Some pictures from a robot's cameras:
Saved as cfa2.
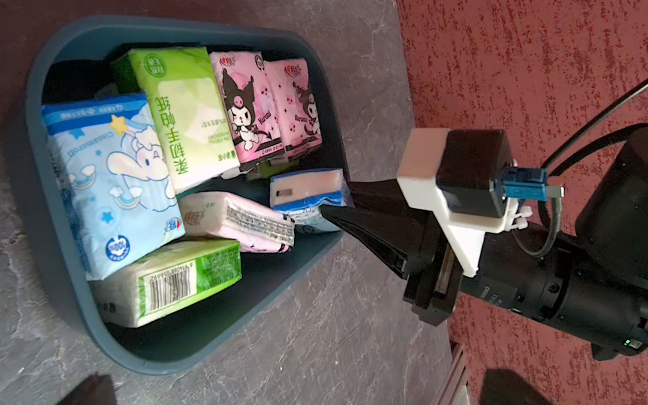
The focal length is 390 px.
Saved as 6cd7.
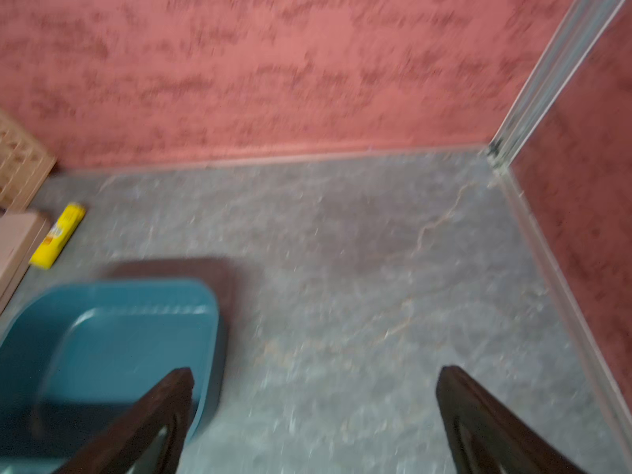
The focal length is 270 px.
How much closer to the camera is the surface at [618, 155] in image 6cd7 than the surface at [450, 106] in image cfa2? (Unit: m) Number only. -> 0.440
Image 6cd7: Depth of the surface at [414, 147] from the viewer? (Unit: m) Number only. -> 0.507
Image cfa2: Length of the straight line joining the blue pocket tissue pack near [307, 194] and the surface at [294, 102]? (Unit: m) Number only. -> 0.074
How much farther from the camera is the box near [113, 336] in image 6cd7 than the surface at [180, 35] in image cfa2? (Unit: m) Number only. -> 0.133
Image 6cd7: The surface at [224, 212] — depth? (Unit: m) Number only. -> 0.436
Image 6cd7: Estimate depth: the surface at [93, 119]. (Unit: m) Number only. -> 0.451
